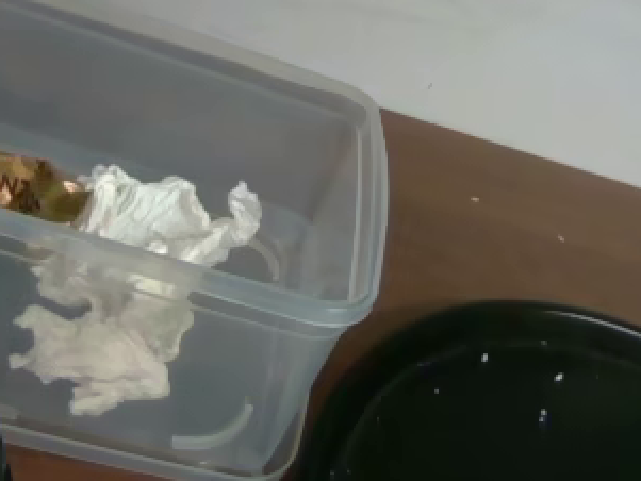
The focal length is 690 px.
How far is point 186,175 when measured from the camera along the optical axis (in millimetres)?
407

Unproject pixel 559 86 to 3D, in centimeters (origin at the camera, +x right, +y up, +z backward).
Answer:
(21.6, 13.9, -60.9)

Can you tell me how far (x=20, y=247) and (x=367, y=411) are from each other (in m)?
0.18

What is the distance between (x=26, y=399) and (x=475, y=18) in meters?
0.47

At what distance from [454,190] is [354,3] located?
18.1 centimetres

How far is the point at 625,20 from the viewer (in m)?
0.57

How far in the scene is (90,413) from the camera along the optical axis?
0.877 ft

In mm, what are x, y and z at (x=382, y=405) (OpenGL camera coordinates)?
(29, -77, -328)

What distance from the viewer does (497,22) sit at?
57.7 centimetres

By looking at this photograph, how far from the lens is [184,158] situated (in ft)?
1.31

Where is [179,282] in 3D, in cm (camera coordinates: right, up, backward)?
(-4.1, -1.2, -20.4)

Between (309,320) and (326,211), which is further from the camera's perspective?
(326,211)

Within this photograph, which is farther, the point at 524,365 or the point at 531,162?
the point at 531,162

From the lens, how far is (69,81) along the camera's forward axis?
372 mm

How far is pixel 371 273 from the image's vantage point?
0.23m

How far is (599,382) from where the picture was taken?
1.279 feet

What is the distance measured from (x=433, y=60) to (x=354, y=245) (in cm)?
38.6

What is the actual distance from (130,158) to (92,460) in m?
0.19

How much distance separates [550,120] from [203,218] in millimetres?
407

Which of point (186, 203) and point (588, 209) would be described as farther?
point (588, 209)

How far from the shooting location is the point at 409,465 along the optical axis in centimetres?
30.8

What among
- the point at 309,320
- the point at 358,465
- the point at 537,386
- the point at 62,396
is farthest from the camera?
the point at 537,386

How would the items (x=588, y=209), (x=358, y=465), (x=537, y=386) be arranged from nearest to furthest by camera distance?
(x=358, y=465)
(x=537, y=386)
(x=588, y=209)
